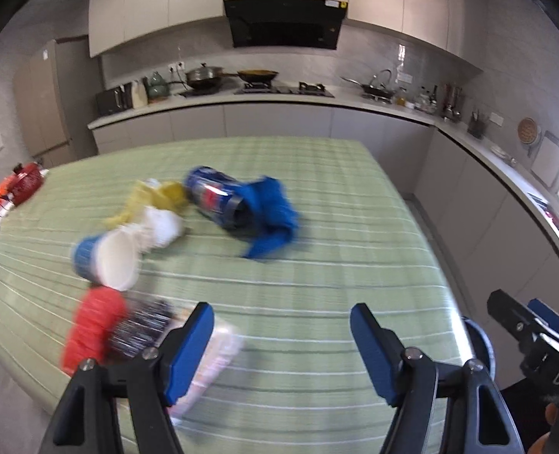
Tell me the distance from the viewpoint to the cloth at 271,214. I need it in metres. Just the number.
0.295
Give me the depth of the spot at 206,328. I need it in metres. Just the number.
0.100
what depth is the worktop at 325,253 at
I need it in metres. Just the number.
0.296
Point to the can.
215,201
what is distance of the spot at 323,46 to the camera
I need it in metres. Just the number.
1.518
